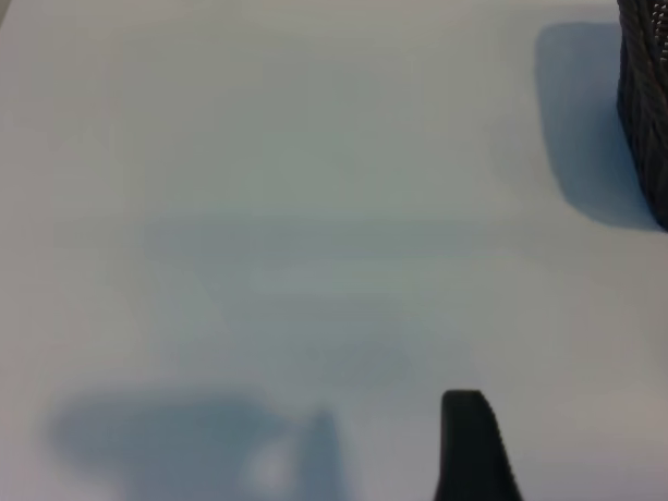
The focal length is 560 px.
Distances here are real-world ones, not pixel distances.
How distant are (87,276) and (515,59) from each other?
30.2cm

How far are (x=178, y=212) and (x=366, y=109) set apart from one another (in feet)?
0.438

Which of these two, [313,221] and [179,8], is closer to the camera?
[313,221]

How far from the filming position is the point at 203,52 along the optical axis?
1.237ft

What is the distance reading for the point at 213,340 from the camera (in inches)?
10.79

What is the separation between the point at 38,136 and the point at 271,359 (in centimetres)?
20.0

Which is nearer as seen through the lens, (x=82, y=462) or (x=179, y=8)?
(x=82, y=462)

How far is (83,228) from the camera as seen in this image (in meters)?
0.305

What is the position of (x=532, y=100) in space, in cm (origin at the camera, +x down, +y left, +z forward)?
(-9.7, -12.8, 36.1)

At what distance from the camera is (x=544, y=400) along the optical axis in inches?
10.30

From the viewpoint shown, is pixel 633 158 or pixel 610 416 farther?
pixel 633 158

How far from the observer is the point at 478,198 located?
32.0 centimetres

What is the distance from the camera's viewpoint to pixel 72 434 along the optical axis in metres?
0.251

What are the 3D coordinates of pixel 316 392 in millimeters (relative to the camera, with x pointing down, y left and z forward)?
(66, 8, 262)

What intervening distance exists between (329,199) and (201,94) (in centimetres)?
11.5

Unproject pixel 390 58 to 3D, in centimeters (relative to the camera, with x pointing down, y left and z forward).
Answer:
(-13.0, -3.8, 37.9)

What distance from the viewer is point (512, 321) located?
28.2 cm

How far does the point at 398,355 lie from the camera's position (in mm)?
272

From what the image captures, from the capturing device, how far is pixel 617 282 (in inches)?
11.58

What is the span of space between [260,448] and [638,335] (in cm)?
18.9

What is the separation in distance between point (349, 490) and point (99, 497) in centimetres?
10.4
